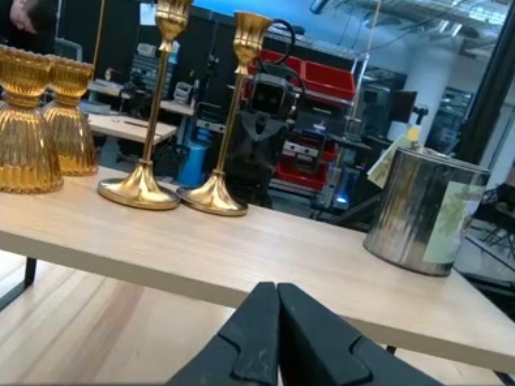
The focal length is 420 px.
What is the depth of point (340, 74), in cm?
458.3
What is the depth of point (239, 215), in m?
0.371
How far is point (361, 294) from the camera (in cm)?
27.5
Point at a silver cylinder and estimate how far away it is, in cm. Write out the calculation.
Location: (432, 197)
Edge pixels: (405, 268), (444, 157)
Apparent size = sqrt((444 - 405)^2 + (268 - 157)^2) = 118 px
Actual size ≈ 9.2 cm
Distance from the camera = focal length * actual size / apparent size = 420 * 9.2 / 118 = 32.7 cm
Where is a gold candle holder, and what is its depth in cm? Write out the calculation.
Location: (11, 161)
Edge pixels: (6, 191), (44, 56)
Apparent size = sqrt((44 - 6)^2 + (191 - 56)^2) = 140 px
Actual size ≈ 9.7 cm
Distance from the camera = focal length * actual size / apparent size = 420 * 9.7 / 140 = 29.1 cm
